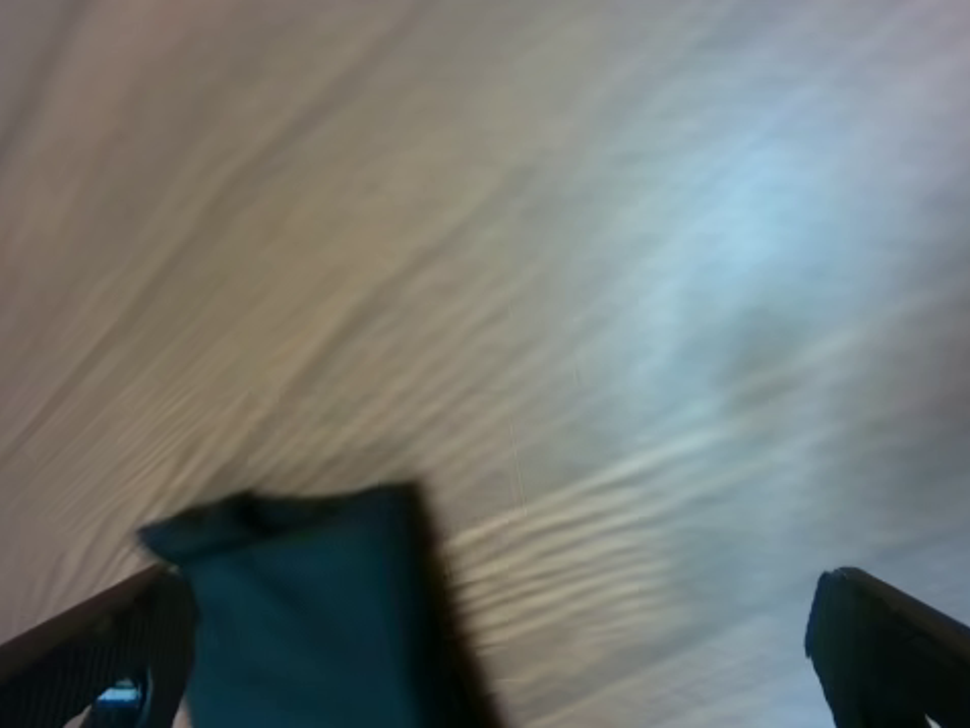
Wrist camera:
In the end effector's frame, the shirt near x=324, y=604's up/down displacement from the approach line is 16 cm down.
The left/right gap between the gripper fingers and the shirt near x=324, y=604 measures 8 cm left.
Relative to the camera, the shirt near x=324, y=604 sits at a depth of 30 cm.
